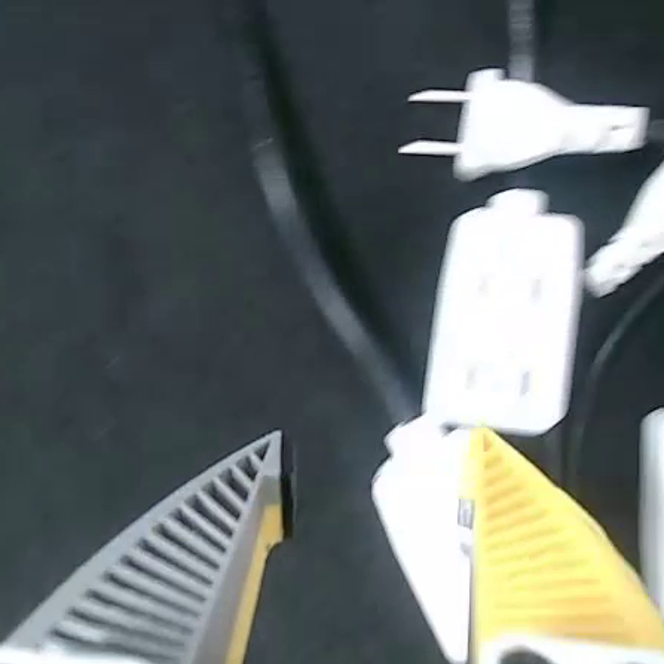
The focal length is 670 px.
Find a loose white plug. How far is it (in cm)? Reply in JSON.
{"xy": [519, 127], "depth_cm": 16.8}
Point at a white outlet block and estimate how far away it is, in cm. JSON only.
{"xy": [505, 318], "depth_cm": 16.2}
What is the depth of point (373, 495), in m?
0.18
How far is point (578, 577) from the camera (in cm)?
8.8
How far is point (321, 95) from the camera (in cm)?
18.8
